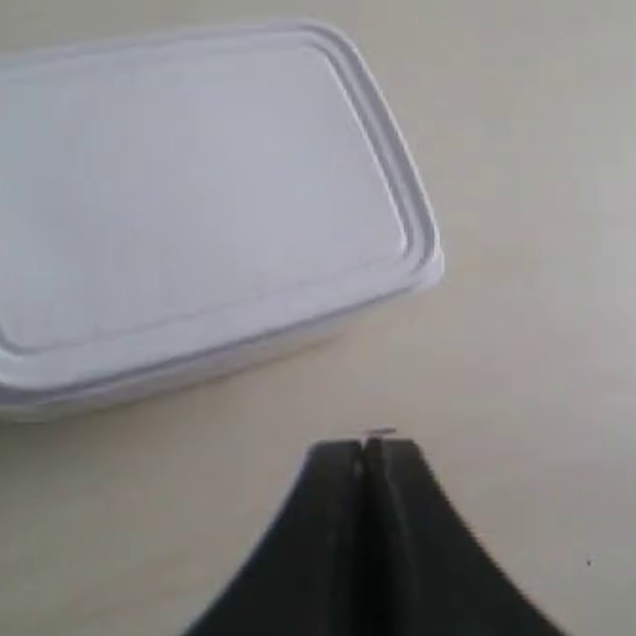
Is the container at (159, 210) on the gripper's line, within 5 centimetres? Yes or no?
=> no
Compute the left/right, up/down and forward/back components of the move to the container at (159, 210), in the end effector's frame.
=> left 7.3 centimetres, then down 3.1 centimetres, then forward 22.5 centimetres
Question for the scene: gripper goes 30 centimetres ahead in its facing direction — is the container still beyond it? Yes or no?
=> no
